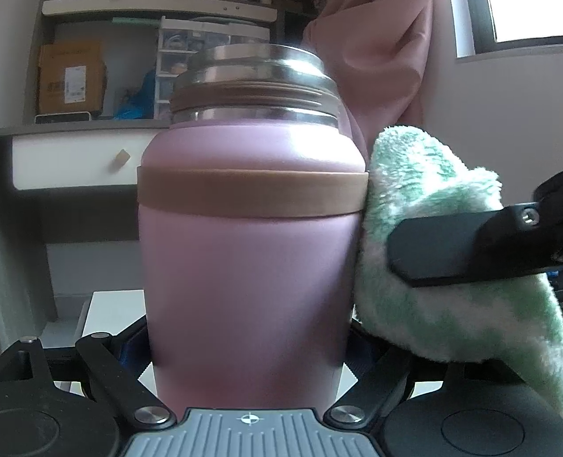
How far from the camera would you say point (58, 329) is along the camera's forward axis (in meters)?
1.066

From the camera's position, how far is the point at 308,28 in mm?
1002

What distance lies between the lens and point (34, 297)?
3.039 feet

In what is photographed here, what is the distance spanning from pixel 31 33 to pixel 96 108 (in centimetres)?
56.7

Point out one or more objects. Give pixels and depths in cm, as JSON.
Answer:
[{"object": "cardboard box", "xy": [72, 79], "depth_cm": 90.6}, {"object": "cloth", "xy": [441, 292], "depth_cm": 9.0}, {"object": "white drawer", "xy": [74, 163], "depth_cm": 62.8}, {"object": "pink container", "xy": [247, 252], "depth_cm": 8.4}, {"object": "pink curtain", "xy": [384, 22], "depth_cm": 79.0}]

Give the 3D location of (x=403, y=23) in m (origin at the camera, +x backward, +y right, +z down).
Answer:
(-0.779, 0.365, -0.595)

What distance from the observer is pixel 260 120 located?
3.35 inches

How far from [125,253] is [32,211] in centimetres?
43.5

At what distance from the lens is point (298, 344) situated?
3.73 inches

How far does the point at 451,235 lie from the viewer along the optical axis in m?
0.091

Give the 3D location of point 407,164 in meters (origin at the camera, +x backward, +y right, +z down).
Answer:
(-0.111, 0.045, -0.023)

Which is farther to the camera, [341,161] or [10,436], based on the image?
[341,161]

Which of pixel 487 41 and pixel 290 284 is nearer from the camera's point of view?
pixel 290 284

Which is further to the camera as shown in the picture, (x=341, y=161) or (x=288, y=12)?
(x=288, y=12)

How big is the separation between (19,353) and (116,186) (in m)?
0.699

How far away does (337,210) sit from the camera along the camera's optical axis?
0.091m

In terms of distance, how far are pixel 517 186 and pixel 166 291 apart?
2.740 feet

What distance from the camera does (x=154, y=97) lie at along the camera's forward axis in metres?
0.951
